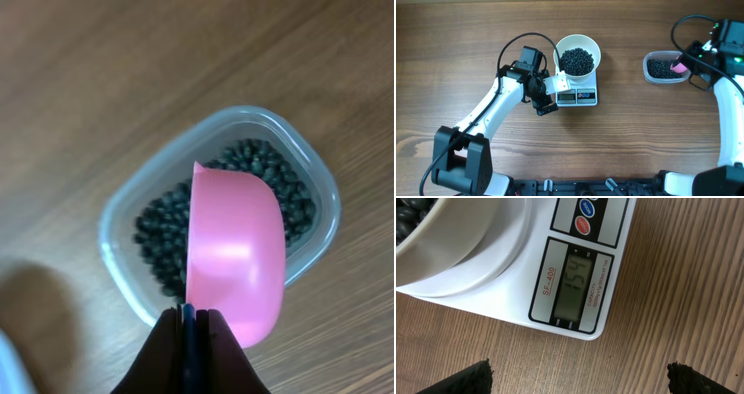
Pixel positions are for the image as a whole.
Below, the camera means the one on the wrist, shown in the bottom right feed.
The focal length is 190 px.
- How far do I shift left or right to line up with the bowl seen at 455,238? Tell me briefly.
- Estimate: 5.8 cm to the left.
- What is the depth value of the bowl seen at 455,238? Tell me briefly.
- Around 8.5 cm.
